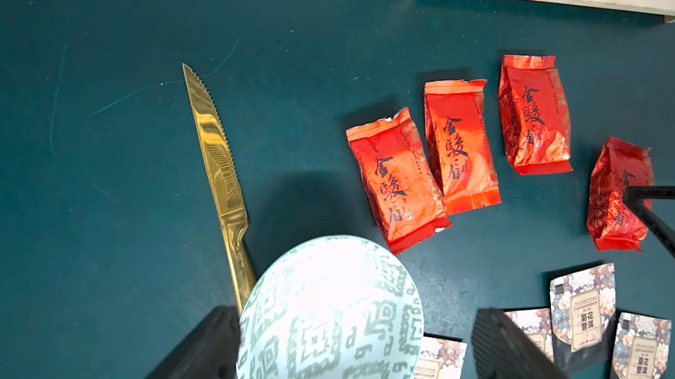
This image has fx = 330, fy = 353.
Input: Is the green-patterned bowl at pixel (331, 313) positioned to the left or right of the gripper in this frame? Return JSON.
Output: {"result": "left"}
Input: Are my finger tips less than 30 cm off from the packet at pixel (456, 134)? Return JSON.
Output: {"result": true}
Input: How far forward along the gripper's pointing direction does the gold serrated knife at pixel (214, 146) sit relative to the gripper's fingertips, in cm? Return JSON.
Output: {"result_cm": 15.0}
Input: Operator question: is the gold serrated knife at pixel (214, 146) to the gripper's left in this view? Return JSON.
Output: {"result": true}
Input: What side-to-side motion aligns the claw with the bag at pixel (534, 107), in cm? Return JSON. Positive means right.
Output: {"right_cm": 15.2}
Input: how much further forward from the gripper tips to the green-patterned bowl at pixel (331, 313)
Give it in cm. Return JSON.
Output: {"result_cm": 10.5}
